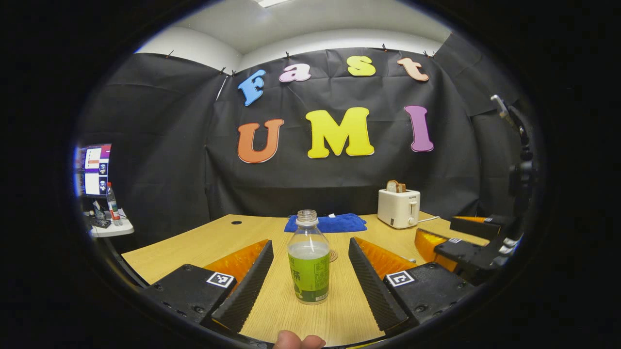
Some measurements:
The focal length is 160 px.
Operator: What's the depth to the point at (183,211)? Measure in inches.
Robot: 24.5 in.
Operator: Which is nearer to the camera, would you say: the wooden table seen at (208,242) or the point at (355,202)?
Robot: The wooden table seen at (208,242) is closest.
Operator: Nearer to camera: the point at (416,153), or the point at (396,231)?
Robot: Looks like the point at (396,231).
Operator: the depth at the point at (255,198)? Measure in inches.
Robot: Approximately 30.9 in.
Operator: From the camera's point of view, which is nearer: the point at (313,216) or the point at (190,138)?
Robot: Closer: the point at (313,216)
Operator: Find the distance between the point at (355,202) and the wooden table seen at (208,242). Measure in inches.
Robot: Roughly 25.9 in.
